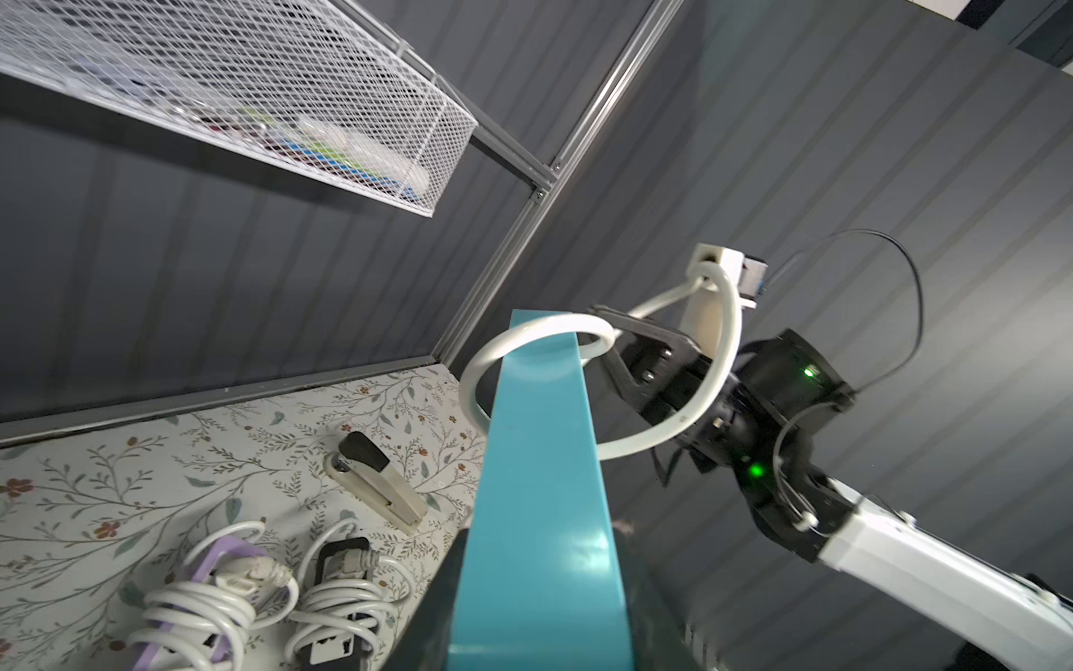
If the purple plastic power strip at column 229, row 546 were nudged away from the picture's centre line, which way would it travel, left or right? Left.
Does the purple plastic power strip at column 229, row 546 miss out on being the less distant of it and the beige stapler at column 359, row 467 from the lens? No.
